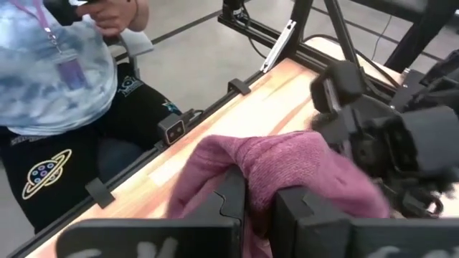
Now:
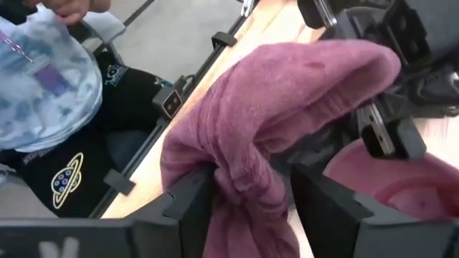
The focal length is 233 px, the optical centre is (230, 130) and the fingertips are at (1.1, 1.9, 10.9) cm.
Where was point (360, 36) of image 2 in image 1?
[359, 129]
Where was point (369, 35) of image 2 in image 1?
[367, 134]
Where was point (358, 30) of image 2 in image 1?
[358, 123]
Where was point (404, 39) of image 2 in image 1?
[398, 150]
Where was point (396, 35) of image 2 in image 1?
[392, 142]
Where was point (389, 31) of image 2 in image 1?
[385, 136]
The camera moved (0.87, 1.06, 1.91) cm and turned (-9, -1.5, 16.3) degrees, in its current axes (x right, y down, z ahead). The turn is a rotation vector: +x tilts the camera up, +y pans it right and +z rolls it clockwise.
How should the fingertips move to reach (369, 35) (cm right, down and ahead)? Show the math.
In image 1: (367, 134)
Lens distortion: small
Corrected for the turn = (367, 134) rotated by (9, 1.5, -16.3) degrees = (369, 56)
Parallax in y = 56 - 35 = 21 px
Pixels from centre = 56 - 130 = -74 px
Depth = (focal length × move down - pixels from centre × move ahead) / parallax = (233 × 1.06 - (-74) × 1.91) / 21 = (246.98 - (-141.34)) / 21 = 388.32 / 21 = 18.5 cm
Right of the camera ≈ 11.2 cm
Down from the camera ≈ -7.6 cm
From the fingertips = (right, down, depth) - fingertips = (11.2, -7.6, 18.5) - (1.1, 1.9, 10.9) = (10.1, -9.5, 7.6) cm
Between the fingers? no
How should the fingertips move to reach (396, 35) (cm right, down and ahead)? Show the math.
In image 1: (392, 142)
Lens distortion: small
Corrected for the turn = (392, 142) rotated by (9, 1.5, -16.3) degrees = (396, 57)
Parallax in y = 57 - 35 = 22 px
Pixels from centre = 57 - 130 = -73 px
Depth = (focal length × move down - pixels from centre × move ahead) / parallax = (233 × 1.06 - (-73) × 1.91) / 22 = (246.98 - (-139.43)) / 22 = 386.41 / 22 = 17.6 cm
Right of the camera ≈ 12.8 cm
Down from the camera ≈ -7.2 cm
From the fingertips = (right, down, depth) - fingertips = (12.8, -7.2, 17.6) - (1.1, 1.9, 10.9) = (11.7, -9.1, 6.7) cm
Between the fingers? no
